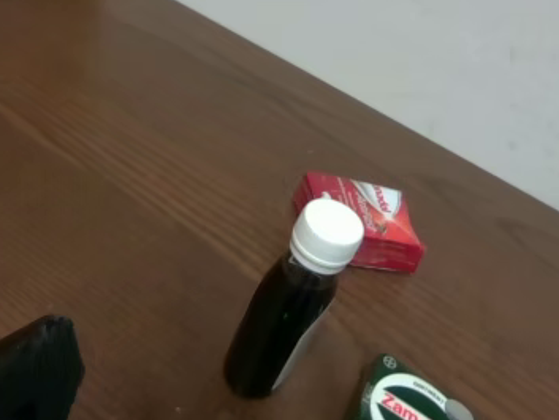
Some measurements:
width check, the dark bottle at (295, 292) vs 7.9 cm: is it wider No
